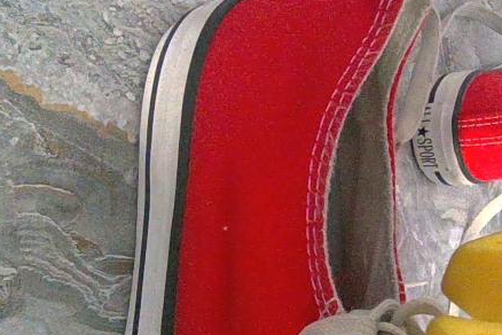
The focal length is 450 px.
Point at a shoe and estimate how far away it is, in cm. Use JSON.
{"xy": [272, 85], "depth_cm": 11.0}
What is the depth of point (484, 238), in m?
0.11
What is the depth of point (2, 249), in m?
0.11
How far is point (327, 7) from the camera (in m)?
0.11
